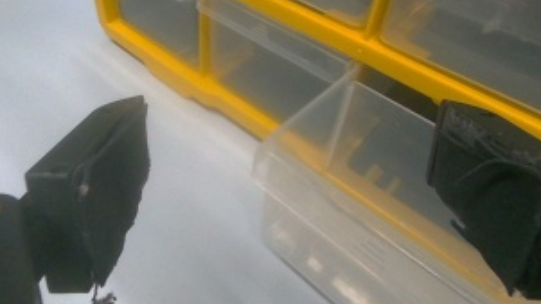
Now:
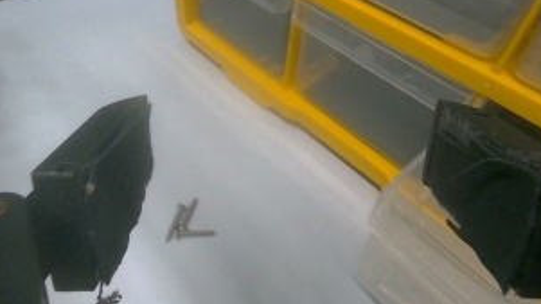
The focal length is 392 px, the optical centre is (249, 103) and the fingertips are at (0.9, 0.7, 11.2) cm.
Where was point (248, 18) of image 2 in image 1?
[163, 11]
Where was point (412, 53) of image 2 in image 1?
[300, 28]
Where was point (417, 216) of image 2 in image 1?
[302, 166]
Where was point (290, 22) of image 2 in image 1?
[197, 10]
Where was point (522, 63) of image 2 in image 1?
[385, 29]
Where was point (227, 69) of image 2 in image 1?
[149, 63]
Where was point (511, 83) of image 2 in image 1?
[378, 47]
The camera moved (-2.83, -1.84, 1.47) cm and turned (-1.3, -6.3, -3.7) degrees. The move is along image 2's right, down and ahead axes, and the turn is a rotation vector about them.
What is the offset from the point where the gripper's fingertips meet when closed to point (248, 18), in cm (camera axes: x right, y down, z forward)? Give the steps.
Match in image 1: (163, 11)
Lens distortion: small
Corrected for the turn = (163, 11) rotated by (1.3, 6.3, 3.7) degrees = (213, -1)
Parallax in x = 213 − 248 = -35 px
Pixels from centre = 213 − 249 = -36 px
Depth = (focal length × move right − pixels from centre × move ahead) / parallax = (392 × (-2.83) − (-36) × 1.47) / (-35) = (-1109.36 − (-52.92)) / (-35) = -1056.44 / (-35) = 30.2 cm
Right of the camera = (x − centre x) × depth / focal length = (248 − 249) × 30.2 / 392 = -0.1 cm
Down from the camera = (y − centre y) × depth / focal length = (18 − 103) × 30.2 / 392 = -6.5 cm
Offset = (right, down, depth) − fingertips = (-0.1, -6.5, 30.2) − (0.9, 0.7, 11.2) = (-1.0, -7.2, 19.0) cm
Between the fingers? no
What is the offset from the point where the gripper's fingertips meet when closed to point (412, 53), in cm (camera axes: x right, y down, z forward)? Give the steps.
Match in image 1: (300, 28)
Lens distortion: small
Corrected for the turn = (300, 28) rotated by (1.3, 6.3, 3.7) degrees = (350, 22)
Parallax in x = 350 − 412 = -62 px
Pixels from centre = 350 − 249 = 101 px
Depth = (focal length × move right − pixels from centre × move ahead) / parallax = (392 × (-2.83) − 101 × 1.47) / (-62) = (-1109.36 − 148.47) / (-62) = -1257.83 / (-62) = 20.3 cm
Right of the camera = (x − centre x) × depth / focal length = (412 − 249) × 20.3 / 392 = 8.4 cm
Down from the camera = (y − centre y) × depth / focal length = (53 − 103) × 20.3 / 392 = -2.6 cm
Offset = (right, down, depth) − fingertips = (8.4, -2.6, 20.3) − (0.9, 0.7, 11.2) = (7.5, -3.3, 9.1) cm
Between the fingers? no
